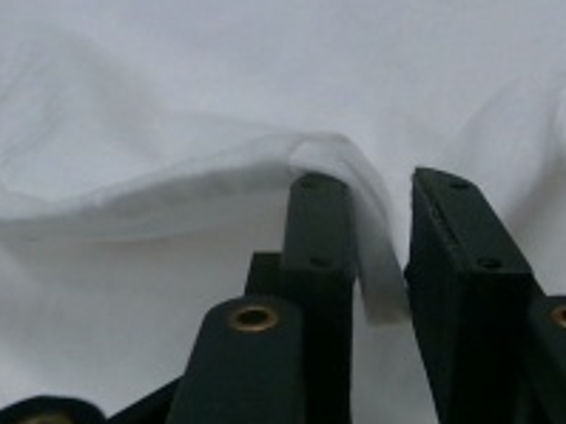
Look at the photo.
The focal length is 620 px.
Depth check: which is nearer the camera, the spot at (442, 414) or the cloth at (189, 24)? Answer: The spot at (442, 414).
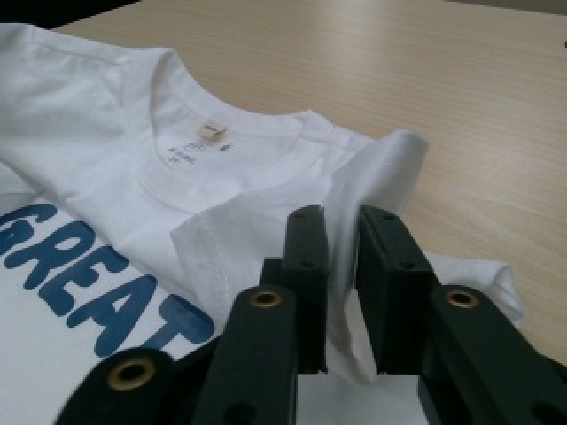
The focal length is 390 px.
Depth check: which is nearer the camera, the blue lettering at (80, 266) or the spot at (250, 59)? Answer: The blue lettering at (80, 266).
